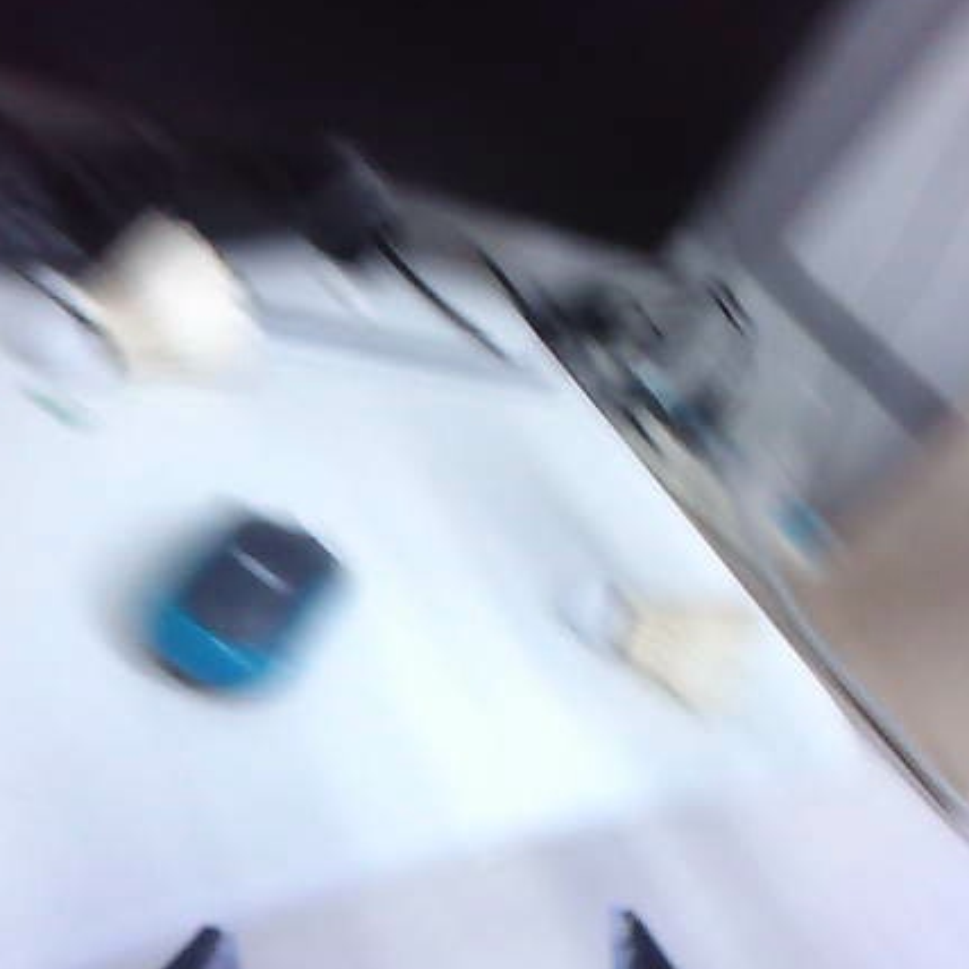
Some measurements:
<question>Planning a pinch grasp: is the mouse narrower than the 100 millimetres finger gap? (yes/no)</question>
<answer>yes</answer>
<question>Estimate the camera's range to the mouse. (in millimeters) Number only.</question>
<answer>347</answer>
